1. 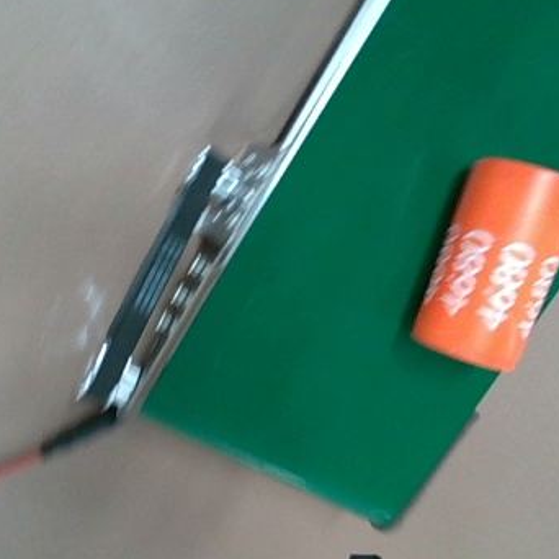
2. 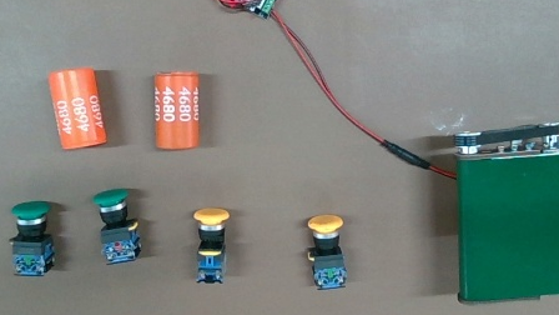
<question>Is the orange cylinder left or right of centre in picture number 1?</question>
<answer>right</answer>
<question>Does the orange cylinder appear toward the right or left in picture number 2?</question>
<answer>left</answer>
